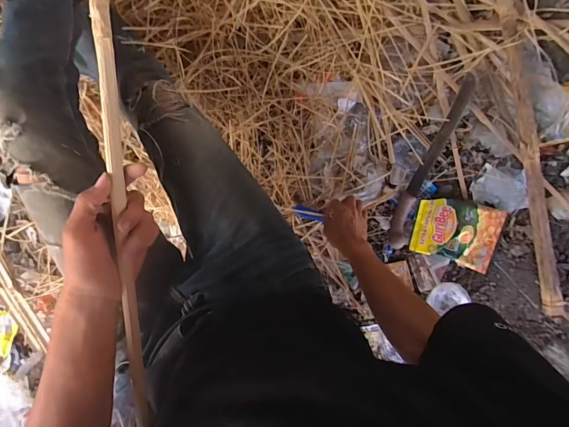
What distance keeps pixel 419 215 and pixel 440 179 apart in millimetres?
93

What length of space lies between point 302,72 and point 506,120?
0.462 meters

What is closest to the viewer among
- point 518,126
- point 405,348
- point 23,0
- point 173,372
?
point 173,372

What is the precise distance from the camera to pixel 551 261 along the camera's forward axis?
0.734 meters

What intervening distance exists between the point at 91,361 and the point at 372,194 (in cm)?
66.9

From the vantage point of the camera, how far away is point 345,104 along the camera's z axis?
79.5 centimetres

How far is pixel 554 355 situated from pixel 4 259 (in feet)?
4.117

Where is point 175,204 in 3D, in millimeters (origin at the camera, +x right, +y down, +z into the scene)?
(-194, -16, 621)

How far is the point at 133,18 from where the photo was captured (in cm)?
81.0

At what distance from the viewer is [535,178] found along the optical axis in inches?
29.24

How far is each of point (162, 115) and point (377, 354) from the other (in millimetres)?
677

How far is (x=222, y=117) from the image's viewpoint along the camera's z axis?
83.6 centimetres

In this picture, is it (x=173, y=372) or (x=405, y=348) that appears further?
(x=405, y=348)

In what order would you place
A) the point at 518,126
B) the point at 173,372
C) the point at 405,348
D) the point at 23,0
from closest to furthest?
the point at 173,372, the point at 405,348, the point at 23,0, the point at 518,126

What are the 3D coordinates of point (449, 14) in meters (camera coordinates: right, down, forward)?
(0.379, -0.458, 0.818)

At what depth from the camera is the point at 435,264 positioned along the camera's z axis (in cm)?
80.4

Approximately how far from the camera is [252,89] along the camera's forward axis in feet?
2.723

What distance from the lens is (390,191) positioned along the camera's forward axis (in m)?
0.826

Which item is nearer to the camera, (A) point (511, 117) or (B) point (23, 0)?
(B) point (23, 0)

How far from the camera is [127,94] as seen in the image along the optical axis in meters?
0.667

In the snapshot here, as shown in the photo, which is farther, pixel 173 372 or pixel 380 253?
pixel 380 253

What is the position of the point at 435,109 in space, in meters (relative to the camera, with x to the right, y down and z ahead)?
(0.345, -0.237, 0.813)

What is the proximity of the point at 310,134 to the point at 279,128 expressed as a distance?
7.7 centimetres
